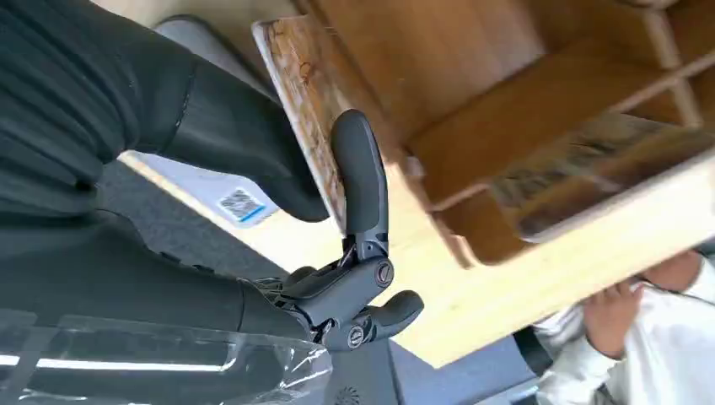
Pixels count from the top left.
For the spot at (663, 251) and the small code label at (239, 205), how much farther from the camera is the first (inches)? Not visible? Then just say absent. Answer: 8.0 inches.
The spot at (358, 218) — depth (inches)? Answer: 4.9 inches.
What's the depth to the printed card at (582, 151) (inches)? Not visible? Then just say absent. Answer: 5.0 inches.
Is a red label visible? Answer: No.
